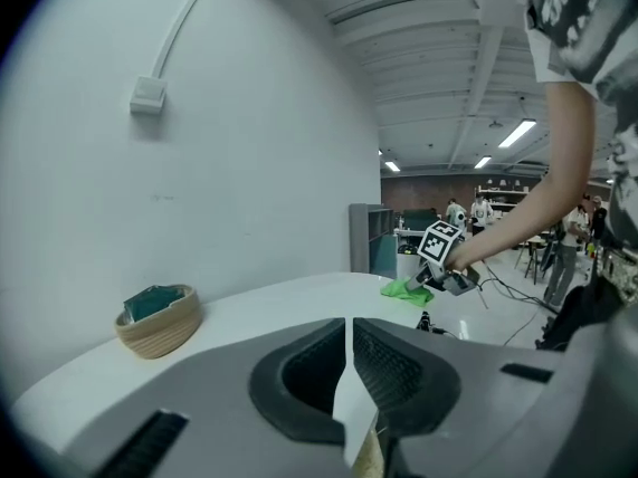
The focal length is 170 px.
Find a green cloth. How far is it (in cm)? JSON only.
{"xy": [419, 296], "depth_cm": 42.7}
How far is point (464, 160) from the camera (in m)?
4.057
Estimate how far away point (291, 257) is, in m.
0.740
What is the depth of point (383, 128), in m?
2.899
